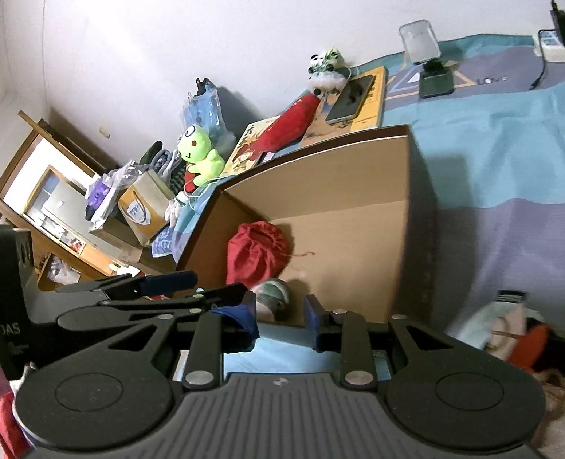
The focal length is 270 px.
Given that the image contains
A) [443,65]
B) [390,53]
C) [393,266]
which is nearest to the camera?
[393,266]

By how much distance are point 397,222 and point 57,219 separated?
13.668ft

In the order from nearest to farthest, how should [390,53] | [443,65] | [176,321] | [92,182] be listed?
[176,321]
[443,65]
[390,53]
[92,182]

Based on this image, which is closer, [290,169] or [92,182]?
[290,169]

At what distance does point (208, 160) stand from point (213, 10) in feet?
1.421

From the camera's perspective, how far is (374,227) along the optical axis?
12.74 inches

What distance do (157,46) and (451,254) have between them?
957 mm

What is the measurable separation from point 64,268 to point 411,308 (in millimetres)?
2606

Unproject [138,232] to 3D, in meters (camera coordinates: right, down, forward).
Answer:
(-0.523, 0.011, 0.890)

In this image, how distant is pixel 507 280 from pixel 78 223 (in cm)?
418.6

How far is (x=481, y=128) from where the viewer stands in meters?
0.279

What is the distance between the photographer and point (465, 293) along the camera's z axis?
207 mm

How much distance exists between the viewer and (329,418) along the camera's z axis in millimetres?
46

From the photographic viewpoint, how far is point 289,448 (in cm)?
3.8

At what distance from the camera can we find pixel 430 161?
1.046 ft

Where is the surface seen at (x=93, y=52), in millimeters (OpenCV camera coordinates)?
(-781, -739, 732)

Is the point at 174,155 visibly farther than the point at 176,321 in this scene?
Yes

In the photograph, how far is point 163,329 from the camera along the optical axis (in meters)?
0.083

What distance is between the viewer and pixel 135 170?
807 millimetres

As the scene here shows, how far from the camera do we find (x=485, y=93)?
30.2 cm

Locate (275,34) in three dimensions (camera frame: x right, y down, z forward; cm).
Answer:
(-1.6, -48.7, 54.8)

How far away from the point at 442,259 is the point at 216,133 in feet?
2.282

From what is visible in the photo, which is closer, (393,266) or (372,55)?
(393,266)
